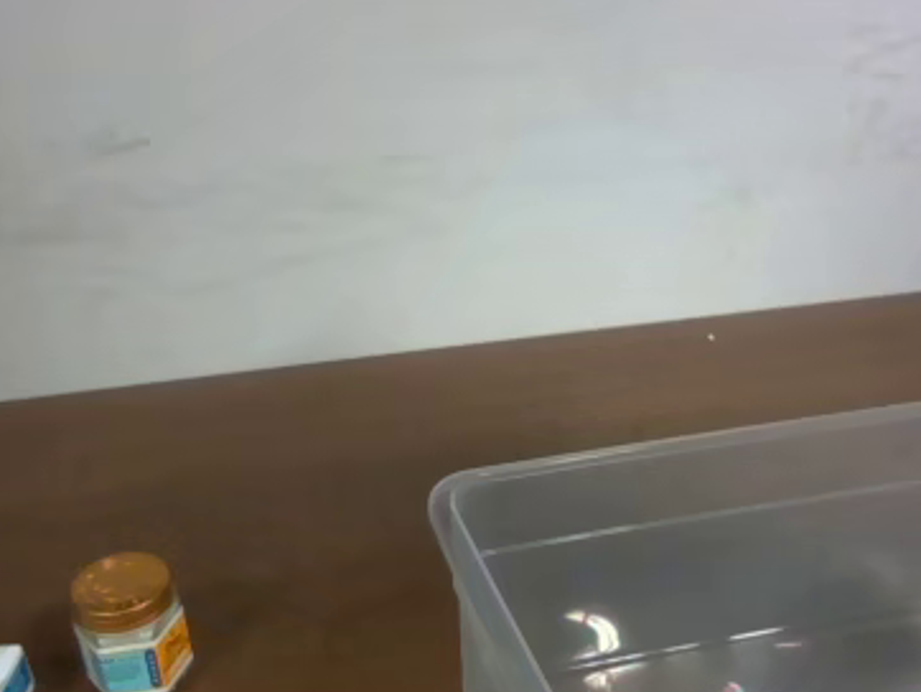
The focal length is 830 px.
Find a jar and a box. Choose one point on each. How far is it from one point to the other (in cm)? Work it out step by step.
Jar: pixel (131, 627), depth ≈ 31.8 cm
Box: pixel (889, 563), depth ≈ 33.6 cm
Difference across the image ≈ 30.6 cm
Depth difference = 33.6 - 31.8 = 1.8 cm
Straight-line distance = √(difference across the image² + depth difference²) = √(30.6² + 1.8²) = 30.7 cm
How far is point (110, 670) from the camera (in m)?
0.324
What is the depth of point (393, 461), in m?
0.495
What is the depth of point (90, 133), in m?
0.536
